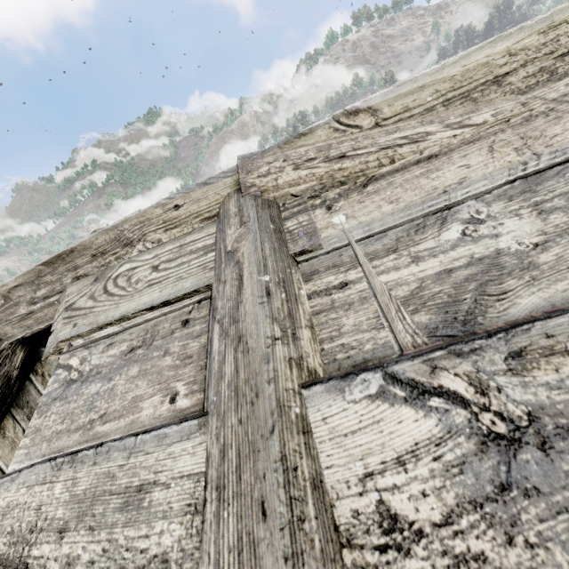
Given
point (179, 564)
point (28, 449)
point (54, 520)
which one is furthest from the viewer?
point (28, 449)

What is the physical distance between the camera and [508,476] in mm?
529

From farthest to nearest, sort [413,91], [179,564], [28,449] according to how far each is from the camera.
1. [413,91]
2. [28,449]
3. [179,564]

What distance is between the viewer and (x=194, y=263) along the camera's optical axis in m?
1.49

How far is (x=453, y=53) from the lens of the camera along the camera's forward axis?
65625mm

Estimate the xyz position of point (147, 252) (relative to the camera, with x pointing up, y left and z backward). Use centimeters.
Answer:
(21, 87, -180)

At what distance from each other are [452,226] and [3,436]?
124 inches

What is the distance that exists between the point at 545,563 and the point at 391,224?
980 millimetres

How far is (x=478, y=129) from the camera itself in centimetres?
130

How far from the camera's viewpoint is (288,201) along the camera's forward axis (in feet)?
4.95

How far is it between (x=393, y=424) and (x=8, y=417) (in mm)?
2835

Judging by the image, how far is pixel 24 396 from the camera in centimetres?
228

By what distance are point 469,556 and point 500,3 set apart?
8221 cm

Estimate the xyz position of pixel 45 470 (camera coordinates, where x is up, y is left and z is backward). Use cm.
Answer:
(-67, 86, -103)

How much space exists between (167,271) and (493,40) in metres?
1.93

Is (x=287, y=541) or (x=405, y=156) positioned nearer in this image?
(x=287, y=541)

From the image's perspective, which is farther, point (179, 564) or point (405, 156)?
point (405, 156)

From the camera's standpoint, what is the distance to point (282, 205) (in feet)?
4.93

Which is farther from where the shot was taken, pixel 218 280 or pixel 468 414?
pixel 218 280

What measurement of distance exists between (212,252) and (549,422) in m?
1.36

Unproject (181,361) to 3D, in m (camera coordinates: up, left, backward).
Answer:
(-0.31, 0.41, -1.15)

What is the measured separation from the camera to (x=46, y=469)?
103 centimetres

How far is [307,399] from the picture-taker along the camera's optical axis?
2.54ft
